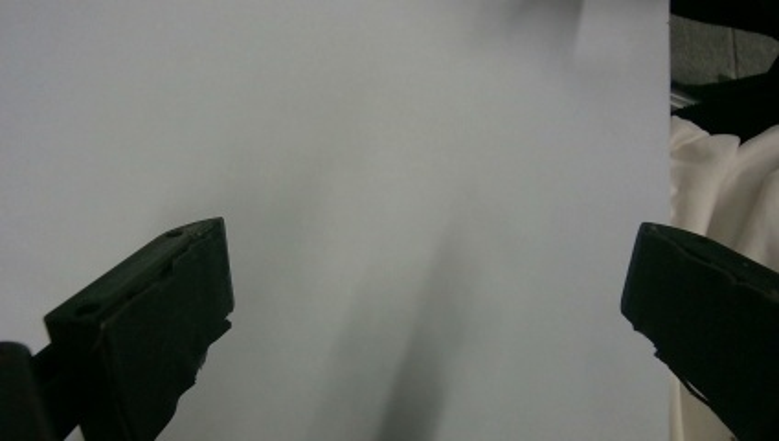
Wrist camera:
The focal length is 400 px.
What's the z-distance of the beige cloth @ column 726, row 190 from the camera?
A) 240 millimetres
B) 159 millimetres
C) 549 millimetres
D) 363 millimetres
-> A
